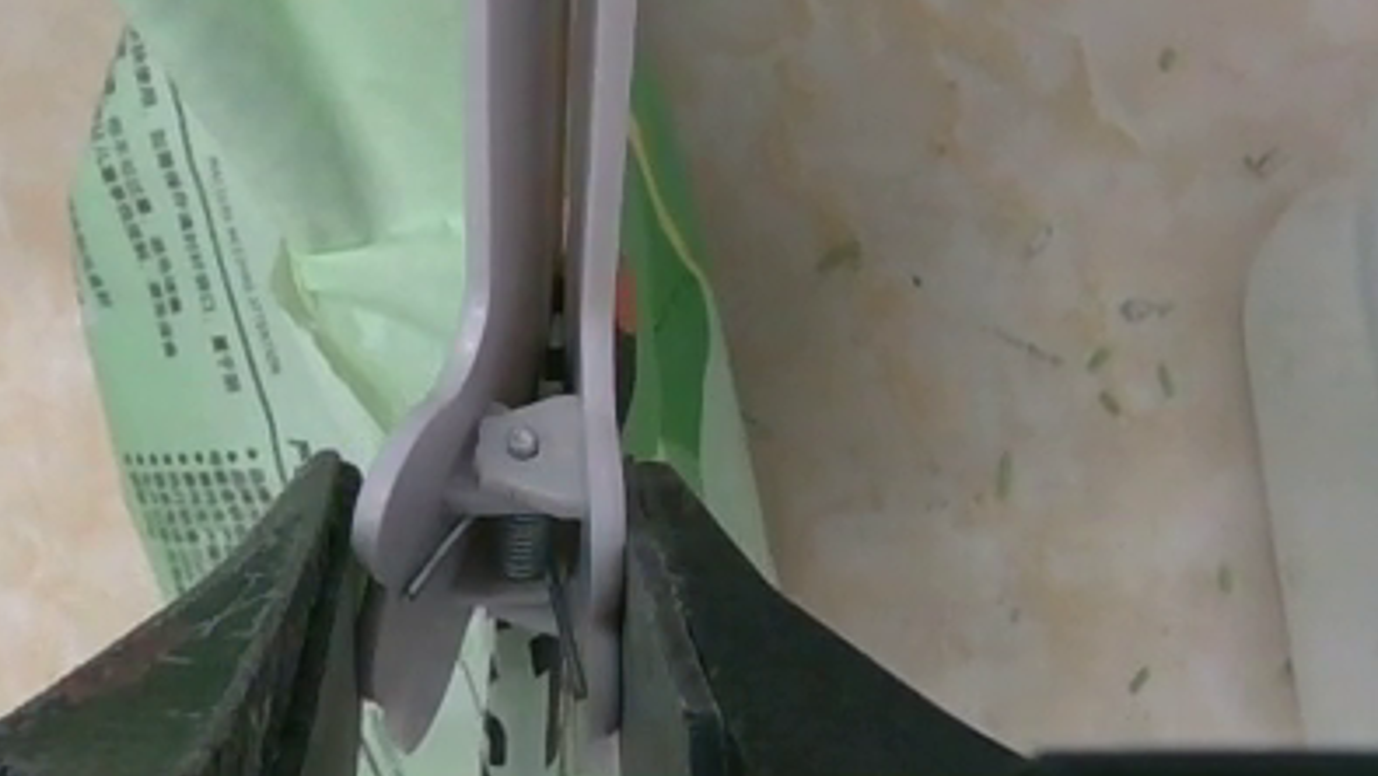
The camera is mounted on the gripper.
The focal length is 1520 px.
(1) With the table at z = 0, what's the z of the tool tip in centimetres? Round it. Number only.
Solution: 17
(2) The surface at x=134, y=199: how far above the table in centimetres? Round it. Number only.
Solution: 7
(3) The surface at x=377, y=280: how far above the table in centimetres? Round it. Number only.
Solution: 13
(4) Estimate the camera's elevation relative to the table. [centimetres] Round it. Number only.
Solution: 32
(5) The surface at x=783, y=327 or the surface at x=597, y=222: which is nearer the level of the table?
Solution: surface at x=783, y=327
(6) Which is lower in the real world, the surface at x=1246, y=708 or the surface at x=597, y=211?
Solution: surface at x=1246, y=708
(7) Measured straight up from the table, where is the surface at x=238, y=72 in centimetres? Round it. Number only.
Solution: 14
